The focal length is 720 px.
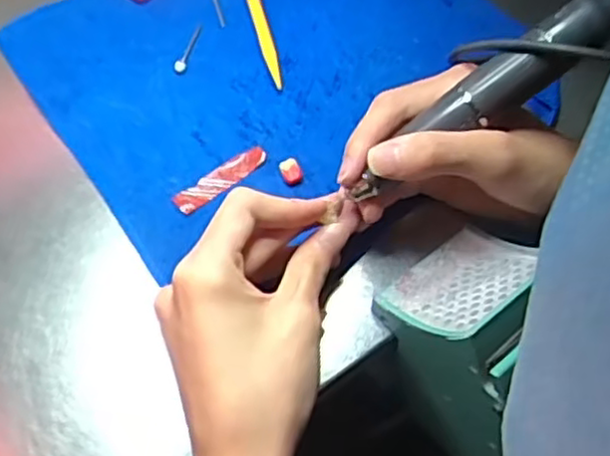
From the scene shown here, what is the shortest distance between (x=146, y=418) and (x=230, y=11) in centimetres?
27.6

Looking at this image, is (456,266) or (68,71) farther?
(68,71)

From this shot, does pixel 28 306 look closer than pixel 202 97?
Yes

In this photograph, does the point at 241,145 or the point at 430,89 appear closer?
the point at 430,89

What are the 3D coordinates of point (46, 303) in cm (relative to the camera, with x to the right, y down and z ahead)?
(-13.8, 4.0, 39.3)

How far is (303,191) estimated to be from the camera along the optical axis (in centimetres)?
42.2

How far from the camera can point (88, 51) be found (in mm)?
475

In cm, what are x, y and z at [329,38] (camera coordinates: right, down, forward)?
(1.6, -12.6, 47.8)

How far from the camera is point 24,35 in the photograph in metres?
0.479

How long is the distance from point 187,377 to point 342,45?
260mm

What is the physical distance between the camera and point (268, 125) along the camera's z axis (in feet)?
1.463

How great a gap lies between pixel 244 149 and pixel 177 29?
0.109 m

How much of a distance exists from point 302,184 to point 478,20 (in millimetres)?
180

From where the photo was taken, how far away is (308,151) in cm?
43.0

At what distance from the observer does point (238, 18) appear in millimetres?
487

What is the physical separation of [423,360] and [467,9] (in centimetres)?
25.5

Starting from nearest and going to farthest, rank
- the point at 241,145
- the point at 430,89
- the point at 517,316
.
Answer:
the point at 517,316 → the point at 430,89 → the point at 241,145

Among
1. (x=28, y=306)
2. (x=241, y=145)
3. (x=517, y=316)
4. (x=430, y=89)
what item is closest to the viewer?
(x=517, y=316)

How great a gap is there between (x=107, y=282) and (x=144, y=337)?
3.9cm

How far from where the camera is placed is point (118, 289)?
0.398 metres

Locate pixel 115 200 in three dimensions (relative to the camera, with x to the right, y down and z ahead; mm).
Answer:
(-109, -16, 422)

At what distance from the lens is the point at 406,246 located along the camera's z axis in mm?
408

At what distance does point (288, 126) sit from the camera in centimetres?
44.4
